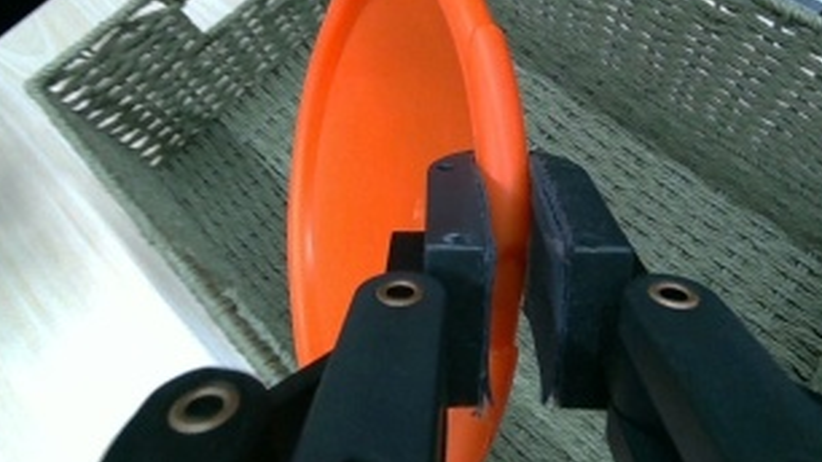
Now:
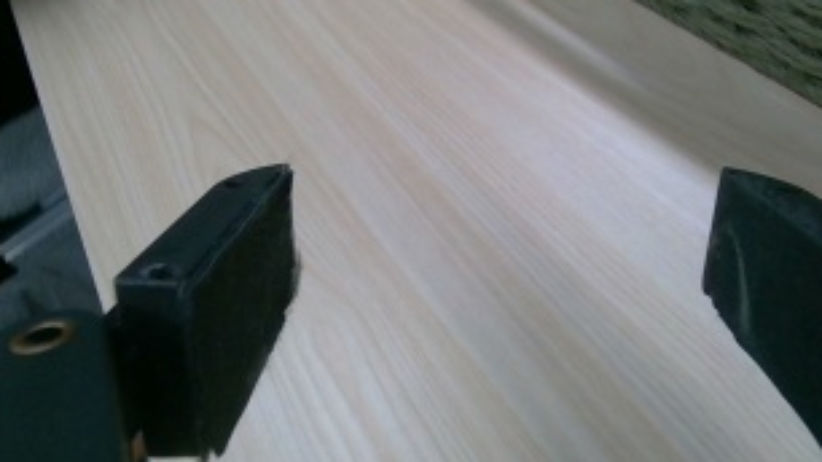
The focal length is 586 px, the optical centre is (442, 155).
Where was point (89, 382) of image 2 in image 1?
on the gripper
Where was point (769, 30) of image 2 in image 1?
out of view
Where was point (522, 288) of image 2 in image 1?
out of view
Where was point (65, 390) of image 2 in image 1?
on the gripper
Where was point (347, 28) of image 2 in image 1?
hidden
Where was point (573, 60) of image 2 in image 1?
out of view
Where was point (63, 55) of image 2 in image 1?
out of view
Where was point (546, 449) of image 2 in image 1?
out of view
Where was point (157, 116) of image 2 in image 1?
out of view
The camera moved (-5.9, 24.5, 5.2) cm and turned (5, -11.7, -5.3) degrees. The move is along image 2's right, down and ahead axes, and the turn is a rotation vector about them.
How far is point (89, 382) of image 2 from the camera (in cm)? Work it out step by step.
Same point in image 1: it moves with the camera, so can't triangulate
Estimated depth ≈ 5.5 cm
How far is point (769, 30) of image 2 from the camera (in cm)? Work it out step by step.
Same point in image 1: out of view, so can't triangulate
Estimated depth ≈ 18.9 cm
